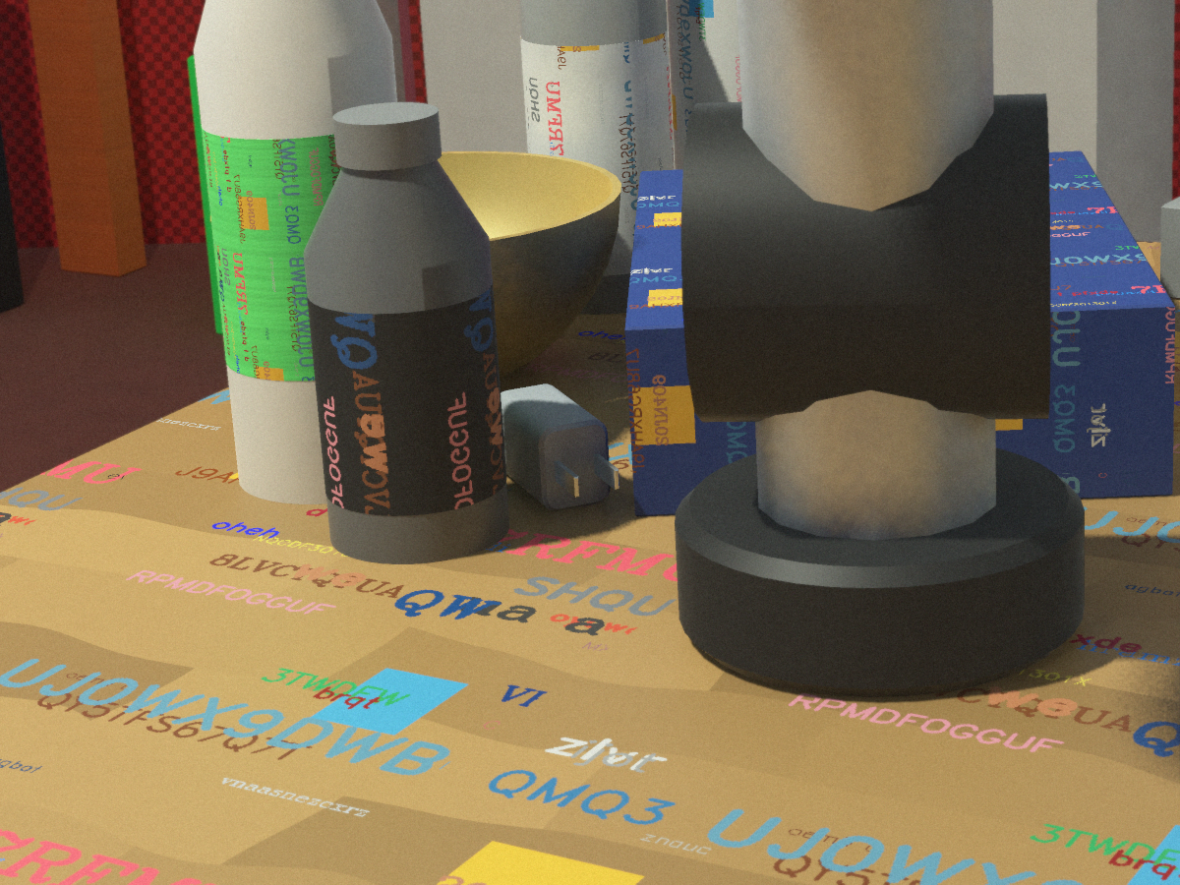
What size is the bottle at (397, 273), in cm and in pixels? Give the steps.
Physical span ~ 13.2 cm
Edges: (384, 103), (421, 562)
Apparent span = sqrt((421 - 384)**2 + (562 - 103)**2) = 460 px
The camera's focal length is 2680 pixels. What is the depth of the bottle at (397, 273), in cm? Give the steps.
Distance from the camera = focal length * physical span / apparent span = 2680 * 13.2 / 460 = 76.9 cm
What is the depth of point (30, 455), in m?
3.439
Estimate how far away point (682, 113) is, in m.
1.034
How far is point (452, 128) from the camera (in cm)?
287.8
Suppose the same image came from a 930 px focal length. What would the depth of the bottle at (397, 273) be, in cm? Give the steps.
Distance from the camera = focal length * physical span / apparent span = 930 * 13.2 / 460 = 26.7 cm
